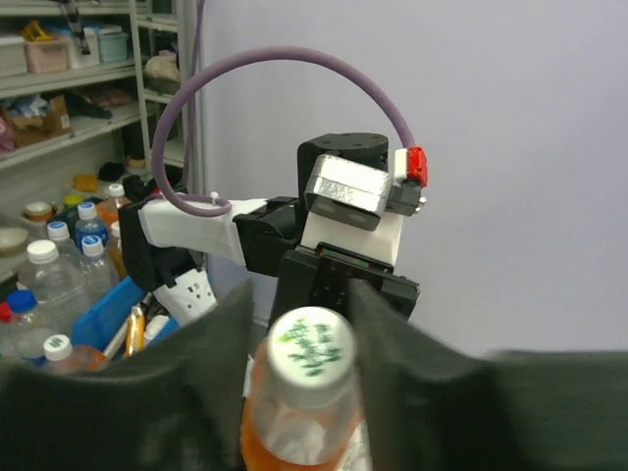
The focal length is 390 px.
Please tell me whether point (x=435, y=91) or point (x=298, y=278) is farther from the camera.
Looks like point (x=435, y=91).

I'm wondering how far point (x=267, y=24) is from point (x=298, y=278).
I get 0.505 metres.

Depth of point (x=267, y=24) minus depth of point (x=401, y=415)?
About 0.530 metres further away.

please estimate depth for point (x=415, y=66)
Maybe 0.539 metres.

